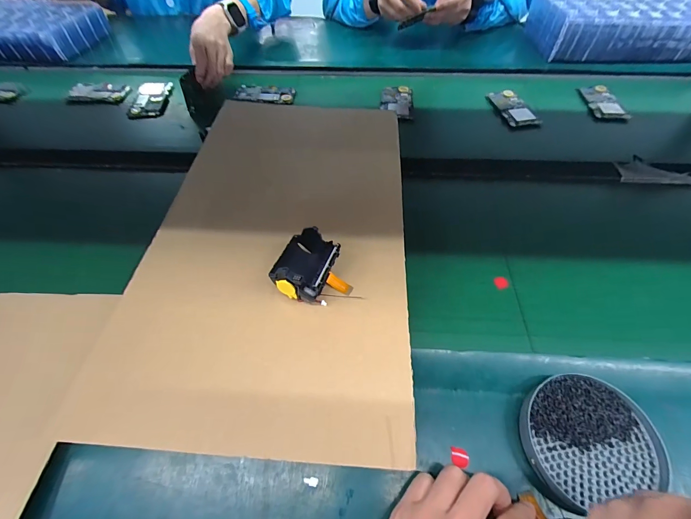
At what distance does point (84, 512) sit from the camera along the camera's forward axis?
0.933ft

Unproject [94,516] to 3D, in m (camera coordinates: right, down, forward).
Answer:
(-0.220, 0.225, 0.283)

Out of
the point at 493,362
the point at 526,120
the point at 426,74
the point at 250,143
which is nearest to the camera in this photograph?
the point at 493,362

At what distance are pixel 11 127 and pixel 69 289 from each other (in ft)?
1.16

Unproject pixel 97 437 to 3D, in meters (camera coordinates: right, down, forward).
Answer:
(-0.247, 0.178, 0.321)

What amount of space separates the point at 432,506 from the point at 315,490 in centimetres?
10.4

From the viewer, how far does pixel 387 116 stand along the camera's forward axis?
0.51 m

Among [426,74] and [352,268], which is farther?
[426,74]

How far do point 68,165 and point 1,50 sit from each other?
428mm

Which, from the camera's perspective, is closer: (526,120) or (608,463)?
(608,463)

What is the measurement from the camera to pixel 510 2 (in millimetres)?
831

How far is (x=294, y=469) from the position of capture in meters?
0.30

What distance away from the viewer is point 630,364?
341mm

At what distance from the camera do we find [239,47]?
0.90 metres

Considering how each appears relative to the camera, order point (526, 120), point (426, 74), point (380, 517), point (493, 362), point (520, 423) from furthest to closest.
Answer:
point (426, 74), point (526, 120), point (493, 362), point (520, 423), point (380, 517)

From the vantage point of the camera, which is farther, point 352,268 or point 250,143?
point 250,143

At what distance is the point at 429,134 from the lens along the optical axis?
60.4 centimetres

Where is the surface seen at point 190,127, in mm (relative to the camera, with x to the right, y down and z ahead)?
(-291, -249, 608)

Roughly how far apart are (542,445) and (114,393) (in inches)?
16.40

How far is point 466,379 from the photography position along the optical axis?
1.102ft

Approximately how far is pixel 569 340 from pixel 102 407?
1.639 feet

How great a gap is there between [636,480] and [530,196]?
0.38m

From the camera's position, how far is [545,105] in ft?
2.11
